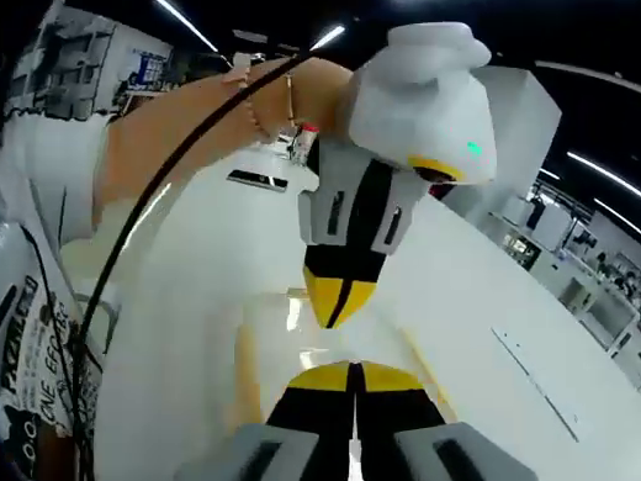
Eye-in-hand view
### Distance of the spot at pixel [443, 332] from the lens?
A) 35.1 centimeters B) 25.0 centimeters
A) 35.1 centimeters

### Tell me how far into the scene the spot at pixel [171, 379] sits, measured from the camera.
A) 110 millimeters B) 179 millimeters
B) 179 millimeters

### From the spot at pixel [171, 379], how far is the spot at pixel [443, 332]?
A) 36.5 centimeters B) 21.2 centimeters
A) 36.5 centimeters

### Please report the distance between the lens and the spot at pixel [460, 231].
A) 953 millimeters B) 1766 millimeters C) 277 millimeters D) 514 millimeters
A) 953 millimeters

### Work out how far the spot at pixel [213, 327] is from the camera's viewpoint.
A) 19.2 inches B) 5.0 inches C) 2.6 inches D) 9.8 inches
D) 9.8 inches

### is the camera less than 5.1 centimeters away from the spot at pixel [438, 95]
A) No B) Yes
A) No

